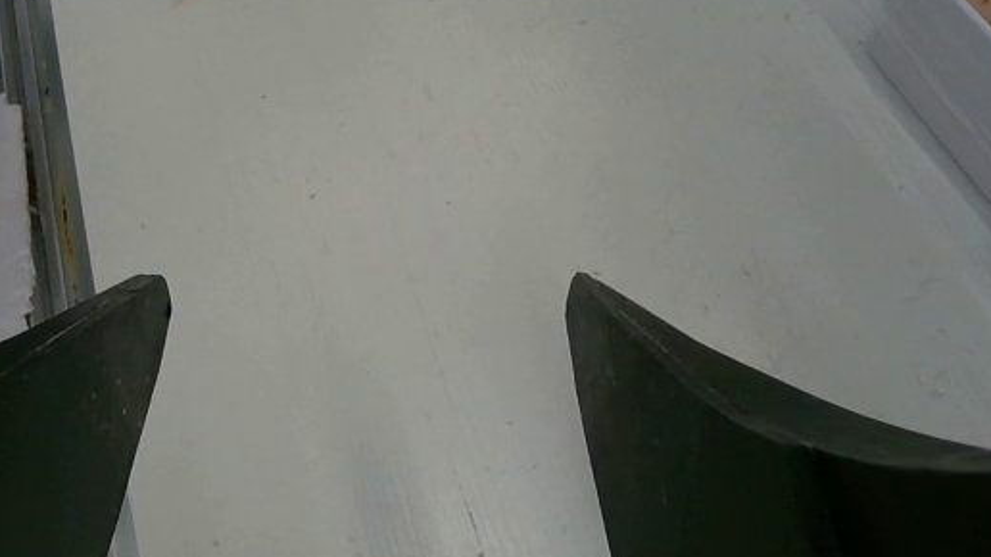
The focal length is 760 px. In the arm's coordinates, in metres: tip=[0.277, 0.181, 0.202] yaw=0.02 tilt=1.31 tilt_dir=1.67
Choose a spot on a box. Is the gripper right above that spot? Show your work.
Box: pixel (936, 48)
Where the gripper would land: (518, 425)
Offset right in the picture ≈ 0.165 m
Offset up in the picture ≈ 0.117 m
Picture right, in the arm's axes = (cos(yaw), sin(yaw)) = (cos(0.02), sin(0.02)) = (1.000, 0.020)
Picture up, in the arm's axes = (-sin(yaw), cos(yaw)) = (-0.020, 1.000)
Move = offset right · picture right + offset up · picture up = 0.165 · (1.000, 0.020) + 0.117 · (-0.020, 1.000) = (0.163, 0.120) m
Goal = tip + move = (0.277, 0.181) + (0.163, 0.120) = (0.440, 0.301) m
Distance to move = √(0.163² + 0.120²) = 0.202 m
Lined up (within 0.02 m)? 0.202 ≥ 0.02, so no
